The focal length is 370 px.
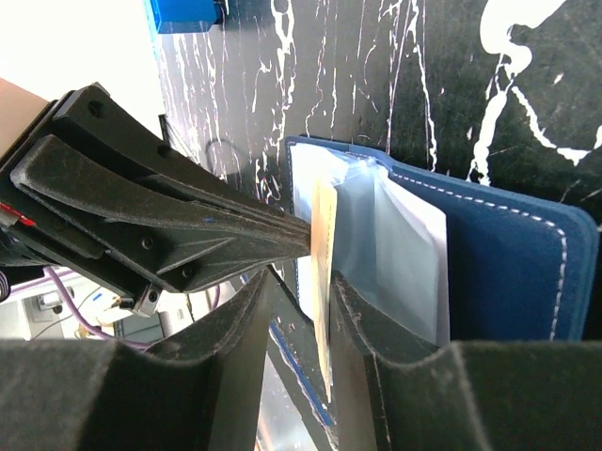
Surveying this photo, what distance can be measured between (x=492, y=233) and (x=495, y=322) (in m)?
0.026

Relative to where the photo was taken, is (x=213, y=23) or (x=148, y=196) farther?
(x=213, y=23)

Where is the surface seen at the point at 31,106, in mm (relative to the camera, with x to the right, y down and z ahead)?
(-121, -55, 164)

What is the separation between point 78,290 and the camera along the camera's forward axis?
1.023m

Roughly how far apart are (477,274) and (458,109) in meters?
0.046

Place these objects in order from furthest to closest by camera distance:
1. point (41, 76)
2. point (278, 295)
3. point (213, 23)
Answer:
point (41, 76) → point (278, 295) → point (213, 23)

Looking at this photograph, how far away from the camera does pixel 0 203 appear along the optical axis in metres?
0.136

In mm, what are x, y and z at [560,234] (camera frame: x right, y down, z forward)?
(56, 1, 79)

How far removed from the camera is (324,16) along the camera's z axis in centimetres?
14.7

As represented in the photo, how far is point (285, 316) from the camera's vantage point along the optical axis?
1.019 feet

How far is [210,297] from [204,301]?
0.119 ft

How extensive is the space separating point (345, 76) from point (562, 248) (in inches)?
3.89

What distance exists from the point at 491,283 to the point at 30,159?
16.2cm

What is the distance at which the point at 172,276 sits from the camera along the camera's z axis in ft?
0.634

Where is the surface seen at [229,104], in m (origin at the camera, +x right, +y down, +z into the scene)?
(-0.059, -0.101, 0.297)

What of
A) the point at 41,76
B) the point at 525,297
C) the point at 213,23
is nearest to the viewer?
the point at 525,297

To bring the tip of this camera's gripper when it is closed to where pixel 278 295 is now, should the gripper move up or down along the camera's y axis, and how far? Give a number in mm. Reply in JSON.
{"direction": "down", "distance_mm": 37}

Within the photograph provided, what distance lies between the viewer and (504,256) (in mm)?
94

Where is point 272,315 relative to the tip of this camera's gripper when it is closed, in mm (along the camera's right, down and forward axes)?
(-26, 61, 199)

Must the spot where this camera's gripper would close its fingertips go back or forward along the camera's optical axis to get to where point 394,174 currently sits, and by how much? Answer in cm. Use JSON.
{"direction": "back", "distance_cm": 2.3}

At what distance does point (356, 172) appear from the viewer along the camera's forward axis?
0.449 feet

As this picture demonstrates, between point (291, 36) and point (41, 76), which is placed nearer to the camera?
point (291, 36)

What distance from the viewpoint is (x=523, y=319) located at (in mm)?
93

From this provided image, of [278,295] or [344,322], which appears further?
[278,295]

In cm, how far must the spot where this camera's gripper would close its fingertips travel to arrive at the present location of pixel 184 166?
7.4

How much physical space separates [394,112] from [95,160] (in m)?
0.127

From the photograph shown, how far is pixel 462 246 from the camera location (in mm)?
106
